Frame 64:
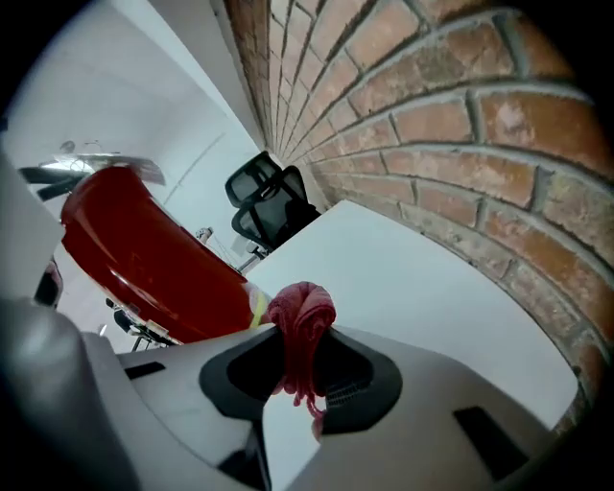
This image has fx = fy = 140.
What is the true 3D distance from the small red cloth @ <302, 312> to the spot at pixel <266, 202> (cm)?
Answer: 75.0 cm
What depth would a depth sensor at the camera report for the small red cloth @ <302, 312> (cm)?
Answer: 9.6 cm
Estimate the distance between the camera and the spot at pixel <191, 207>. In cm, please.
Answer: 219.8 cm
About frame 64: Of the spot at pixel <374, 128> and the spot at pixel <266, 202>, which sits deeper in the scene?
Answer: the spot at pixel <266, 202>
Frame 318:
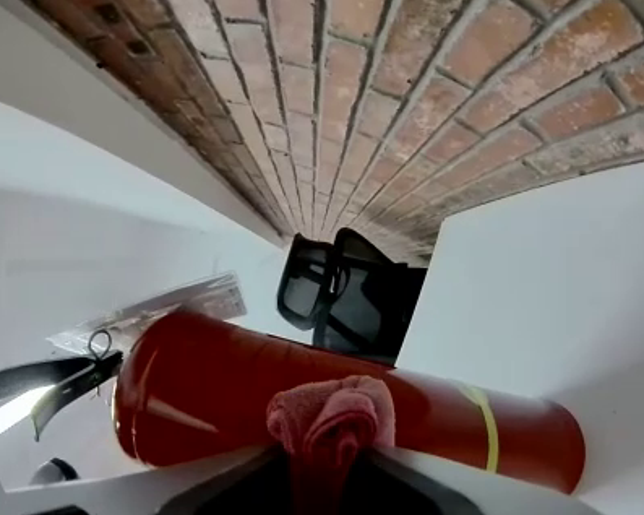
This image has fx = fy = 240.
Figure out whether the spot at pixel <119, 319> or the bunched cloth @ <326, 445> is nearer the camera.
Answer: the bunched cloth @ <326, 445>
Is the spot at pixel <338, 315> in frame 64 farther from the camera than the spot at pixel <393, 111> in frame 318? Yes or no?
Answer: no
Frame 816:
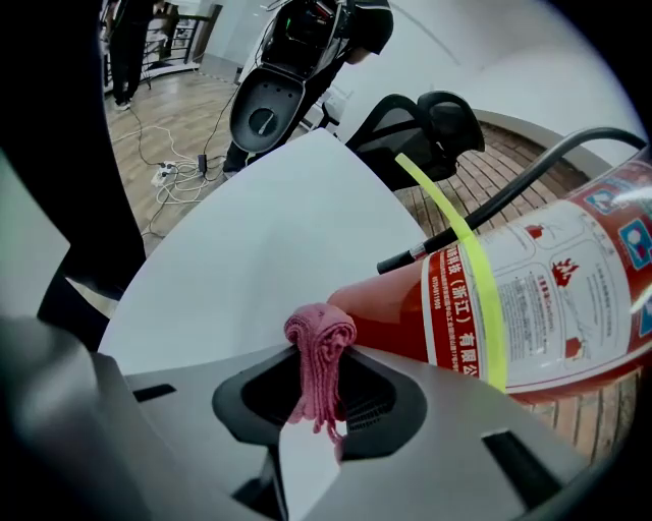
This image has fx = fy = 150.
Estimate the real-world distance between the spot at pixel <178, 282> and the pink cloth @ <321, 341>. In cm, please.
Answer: 12.9 cm
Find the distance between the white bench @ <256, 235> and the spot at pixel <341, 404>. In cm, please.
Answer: 17.3 cm
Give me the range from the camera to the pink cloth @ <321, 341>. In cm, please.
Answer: 9.0 cm
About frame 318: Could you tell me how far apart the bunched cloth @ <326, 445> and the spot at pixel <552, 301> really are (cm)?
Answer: 34.5 cm
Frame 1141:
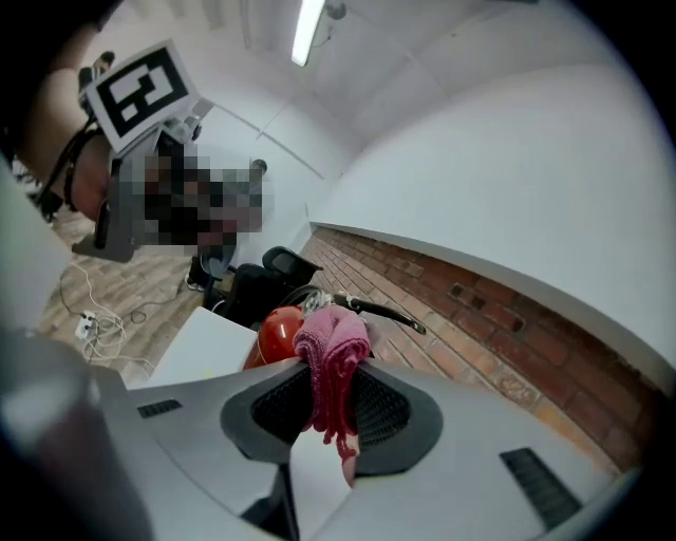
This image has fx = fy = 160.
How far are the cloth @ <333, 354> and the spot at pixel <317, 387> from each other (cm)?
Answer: 2.5 cm
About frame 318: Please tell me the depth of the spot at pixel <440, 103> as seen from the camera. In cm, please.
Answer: 28.8 cm
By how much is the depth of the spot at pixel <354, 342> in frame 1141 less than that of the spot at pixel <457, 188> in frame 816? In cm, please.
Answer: 48.4 cm
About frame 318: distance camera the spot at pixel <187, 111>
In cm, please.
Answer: 46.7 cm
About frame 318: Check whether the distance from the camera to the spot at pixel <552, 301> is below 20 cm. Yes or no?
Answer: no
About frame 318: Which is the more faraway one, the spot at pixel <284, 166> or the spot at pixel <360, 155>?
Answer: the spot at pixel <284, 166>
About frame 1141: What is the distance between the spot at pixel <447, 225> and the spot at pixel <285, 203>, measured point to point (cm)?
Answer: 242.2 cm
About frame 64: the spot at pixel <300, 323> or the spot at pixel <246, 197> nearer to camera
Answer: the spot at pixel <300, 323>
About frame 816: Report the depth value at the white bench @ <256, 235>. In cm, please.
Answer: 16.0 cm
